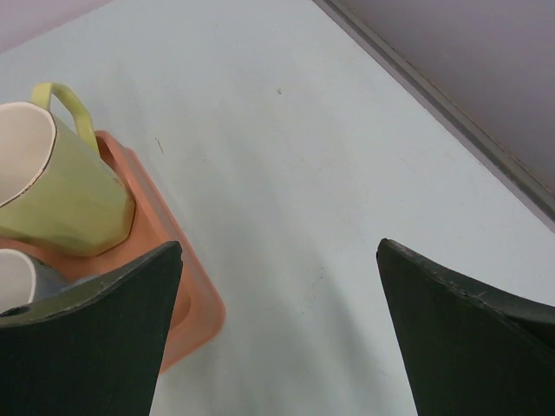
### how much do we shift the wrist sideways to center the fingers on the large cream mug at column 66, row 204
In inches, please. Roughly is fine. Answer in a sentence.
For the fingers to line up with the large cream mug, the hand should shift 5 inches to the left.

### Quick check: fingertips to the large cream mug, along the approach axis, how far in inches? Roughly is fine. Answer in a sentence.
The approach-axis offset between the TCP and the large cream mug is 2 inches.

